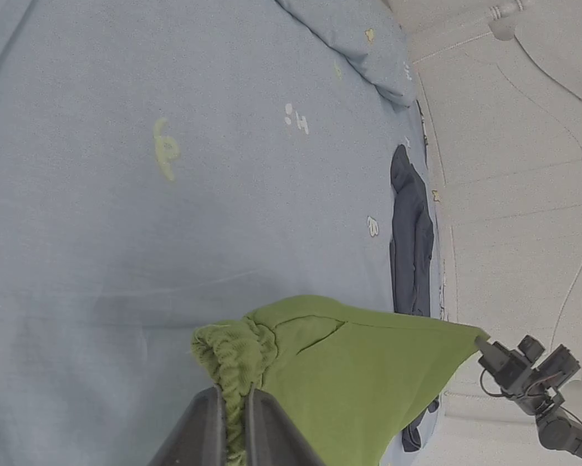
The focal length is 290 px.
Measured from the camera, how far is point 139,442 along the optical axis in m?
0.154

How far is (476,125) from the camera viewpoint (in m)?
0.896

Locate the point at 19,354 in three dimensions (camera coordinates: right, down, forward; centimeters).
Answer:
(-15.0, 7.0, 10.8)

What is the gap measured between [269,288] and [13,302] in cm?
21.3

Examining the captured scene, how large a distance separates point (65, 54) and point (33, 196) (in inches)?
4.40

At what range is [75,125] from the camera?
153 mm

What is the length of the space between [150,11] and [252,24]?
6.18 inches

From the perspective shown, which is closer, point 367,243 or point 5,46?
point 5,46

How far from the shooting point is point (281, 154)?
325 mm

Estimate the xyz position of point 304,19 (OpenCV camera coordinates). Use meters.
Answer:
(0.037, -0.364, 0.431)

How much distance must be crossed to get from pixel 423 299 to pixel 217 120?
63.5cm

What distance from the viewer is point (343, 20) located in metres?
0.481

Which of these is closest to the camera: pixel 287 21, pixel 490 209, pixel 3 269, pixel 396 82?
pixel 3 269

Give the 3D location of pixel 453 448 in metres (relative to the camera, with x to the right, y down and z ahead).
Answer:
(0.560, 0.678, 0.748)

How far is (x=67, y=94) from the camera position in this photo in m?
0.149

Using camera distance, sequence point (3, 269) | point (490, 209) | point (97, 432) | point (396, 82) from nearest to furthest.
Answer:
point (3, 269) → point (97, 432) → point (396, 82) → point (490, 209)

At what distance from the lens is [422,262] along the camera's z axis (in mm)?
691

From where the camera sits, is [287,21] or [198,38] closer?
[198,38]

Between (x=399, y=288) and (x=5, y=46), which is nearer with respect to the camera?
(x=5, y=46)

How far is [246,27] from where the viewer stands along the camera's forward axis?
316 millimetres

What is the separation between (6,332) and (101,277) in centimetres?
6.9

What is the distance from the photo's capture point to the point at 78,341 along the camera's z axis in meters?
0.138
